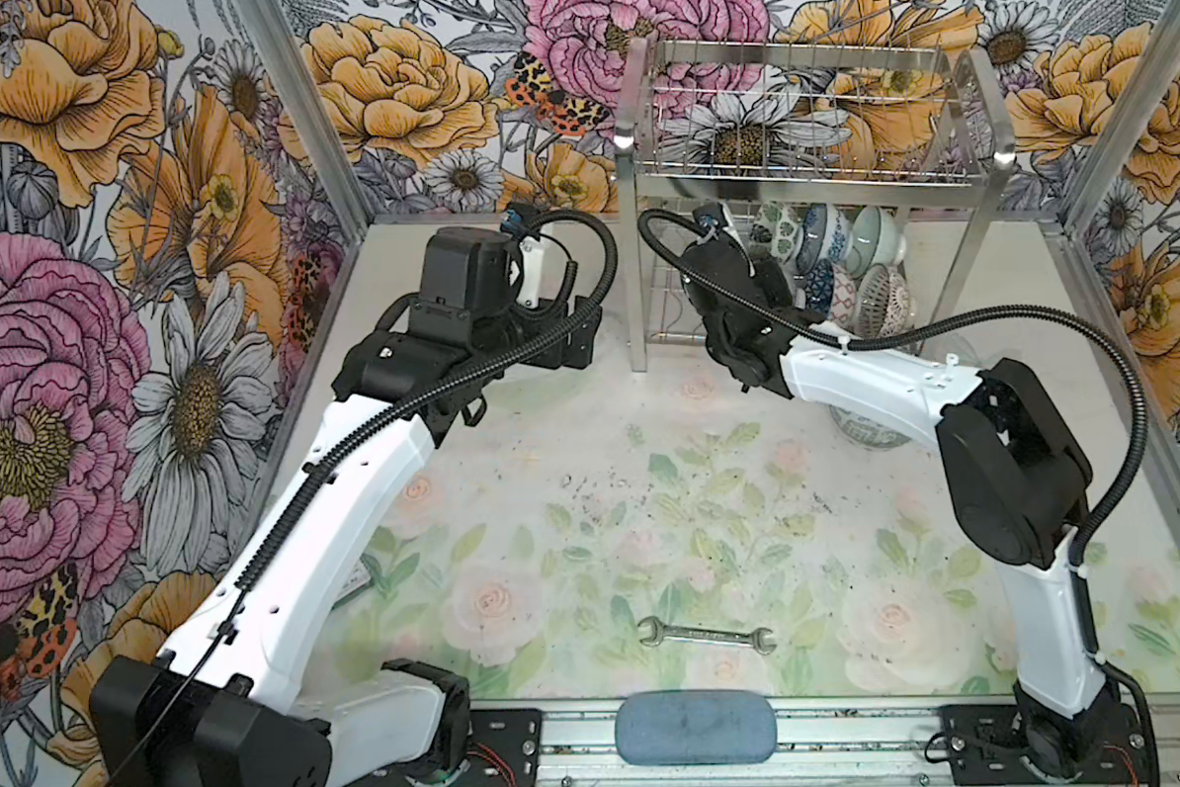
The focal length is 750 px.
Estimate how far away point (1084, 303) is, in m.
1.158
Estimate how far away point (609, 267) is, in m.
0.580
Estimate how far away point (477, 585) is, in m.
0.861
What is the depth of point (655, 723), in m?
0.747
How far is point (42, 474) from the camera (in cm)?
65.0
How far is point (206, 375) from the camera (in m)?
0.872
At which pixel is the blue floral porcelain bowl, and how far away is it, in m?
(838, 227), 1.054 m
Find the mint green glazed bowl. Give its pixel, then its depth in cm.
(876, 237), 105.2 cm
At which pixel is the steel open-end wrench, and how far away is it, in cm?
(660, 630), 82.2 cm
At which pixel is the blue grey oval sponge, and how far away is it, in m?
(651, 729), 0.745 m
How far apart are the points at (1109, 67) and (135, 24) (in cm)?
120.4
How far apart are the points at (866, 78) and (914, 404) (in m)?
0.633
